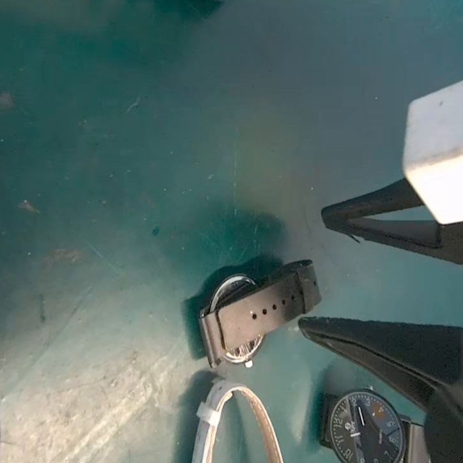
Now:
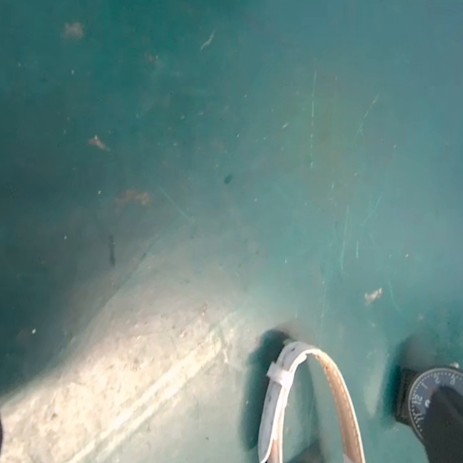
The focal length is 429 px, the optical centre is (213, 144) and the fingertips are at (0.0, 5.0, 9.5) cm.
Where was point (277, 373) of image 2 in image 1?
[206, 413]
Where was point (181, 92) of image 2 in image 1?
[109, 152]
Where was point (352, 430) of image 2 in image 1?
[276, 459]
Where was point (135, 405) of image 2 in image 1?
[66, 458]
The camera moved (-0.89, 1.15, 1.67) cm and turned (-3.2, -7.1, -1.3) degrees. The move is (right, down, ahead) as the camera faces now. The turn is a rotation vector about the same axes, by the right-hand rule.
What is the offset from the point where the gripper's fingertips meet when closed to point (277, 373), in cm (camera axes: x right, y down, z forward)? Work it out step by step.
Match in image 1: (206, 413)
Lens distortion: small
With the camera's turn undone = (206, 413) rotated by (3.2, 7.1, 1.3) degrees = (253, 382)
Disparity in x = 253 - 277 = -24 px
Pixels from centre = 253 - 213 = 40 px
Depth = (focal length · move right - pixels from centre · move ahead) / disparity = (429 · (-0.89) - 40 · 1.67) / (-24) = (-381.81 - 66.8) / (-24) = -448.61 / (-24) = 18.7 cm
Right of the camera ≈ 2.8 cm
Down from the camera ≈ 9.3 cm
Offset = (right, down, depth) - fingertips = (2.8, 9.3, 18.7) - (0.0, 5.0, 9.5) = (2.8, 4.3, 9.2) cm
If I closed now, would that point be between the fingertips? no
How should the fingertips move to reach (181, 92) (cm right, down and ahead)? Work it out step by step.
Match in image 1: (109, 152)
Lens distortion: small, but non-square pixels can throw off triangulation
Estimated depth ≈ 17.3 cm
Right of the camera = (x - centre x) · depth / focal length = (181 - 213) · 17.3 / 429 = -1.3 cm
Down from the camera = (y - centre y) · depth / focal length = (92 - 144) · 17.3 / 429 = -2.1 cm
Offset = (right, down, depth) - fingertips = (-1.3, -2.1, 17.3) - (0.0, 5.0, 9.5) = (-1.3, -7.1, 7.8) cm
If I closed now, would that point be between the fingertips? no
